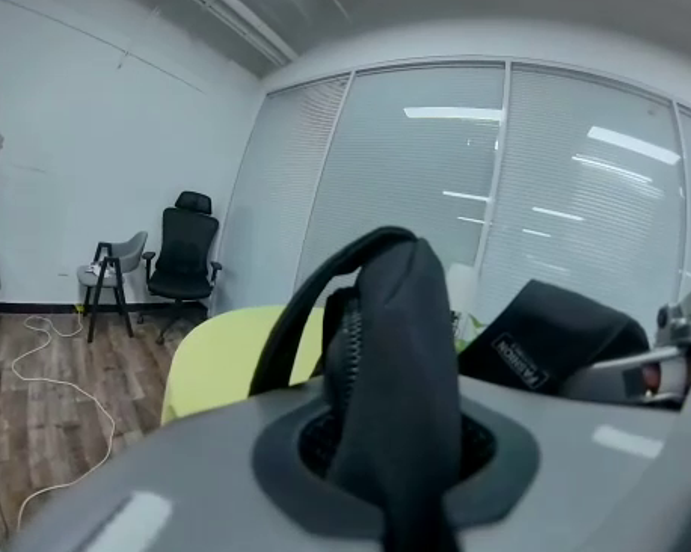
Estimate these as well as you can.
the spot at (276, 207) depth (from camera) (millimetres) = 1710
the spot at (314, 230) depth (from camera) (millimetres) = 1497
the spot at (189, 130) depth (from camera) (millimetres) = 1695
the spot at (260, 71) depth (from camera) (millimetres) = 1943
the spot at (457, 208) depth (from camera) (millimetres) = 1024
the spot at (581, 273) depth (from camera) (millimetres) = 721
